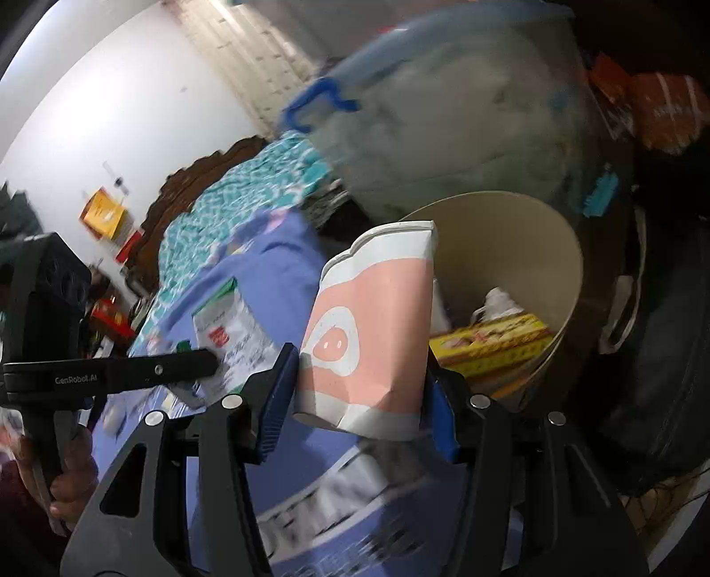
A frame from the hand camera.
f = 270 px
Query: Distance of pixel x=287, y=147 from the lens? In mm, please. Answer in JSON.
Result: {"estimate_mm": 1403}
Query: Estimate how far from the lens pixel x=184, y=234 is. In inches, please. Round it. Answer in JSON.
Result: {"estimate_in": 70}
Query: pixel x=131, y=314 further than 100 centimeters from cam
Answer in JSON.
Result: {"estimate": true}
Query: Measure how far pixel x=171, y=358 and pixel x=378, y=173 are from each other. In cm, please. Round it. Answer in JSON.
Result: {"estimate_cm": 35}
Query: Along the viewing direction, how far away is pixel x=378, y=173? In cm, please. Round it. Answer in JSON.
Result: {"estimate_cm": 38}
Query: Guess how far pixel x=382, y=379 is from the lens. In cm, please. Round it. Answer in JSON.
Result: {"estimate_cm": 9}
